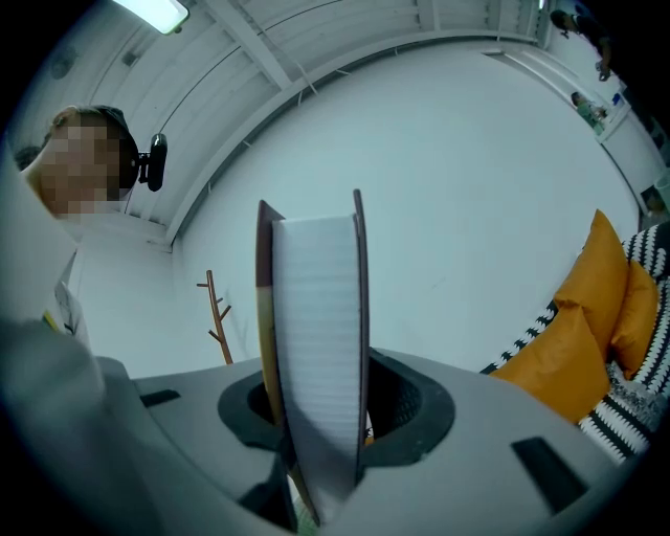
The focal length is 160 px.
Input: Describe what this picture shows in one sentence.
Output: A fisheye view shows a thick hardcover book held upright in a grey and black gripper, with a person wearing a head-mounted device on the left, a plain white wall behind, and orange cushions on a black-and-white patterned surface on the right.
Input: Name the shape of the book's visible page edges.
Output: A tall, narrow rectangle
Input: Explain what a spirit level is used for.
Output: It is used to check whether a surface is perfectly horizontal or vertical.
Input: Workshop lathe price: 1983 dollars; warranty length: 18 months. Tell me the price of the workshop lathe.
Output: 1983 dollars
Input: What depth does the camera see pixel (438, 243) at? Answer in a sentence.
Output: The camera is separated from pixel (438, 243) by 20.1 inches.
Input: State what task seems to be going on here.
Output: A book is being gripped and handled, perhaps to move it somewhere.
